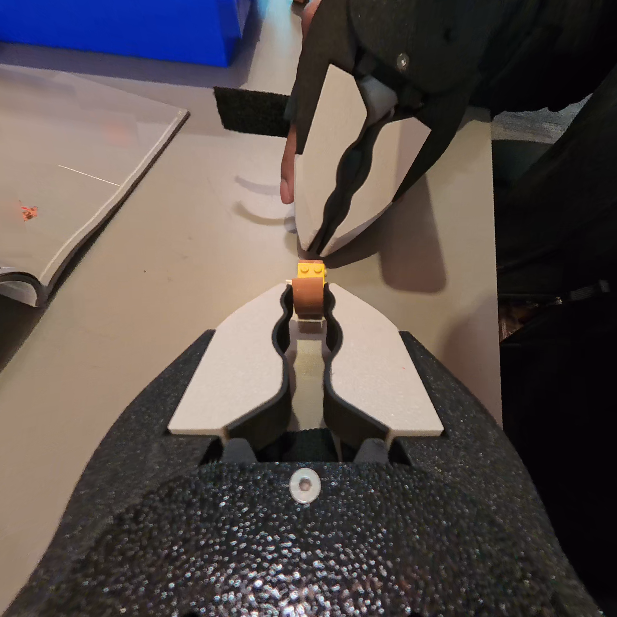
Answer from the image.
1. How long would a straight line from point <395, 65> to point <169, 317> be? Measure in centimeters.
18.5 cm
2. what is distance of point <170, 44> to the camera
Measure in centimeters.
23.7 cm
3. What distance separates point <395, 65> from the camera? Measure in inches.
4.9 in
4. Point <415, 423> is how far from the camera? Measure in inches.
2.5 in
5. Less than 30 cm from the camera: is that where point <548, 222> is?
Yes
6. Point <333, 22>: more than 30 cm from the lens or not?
No
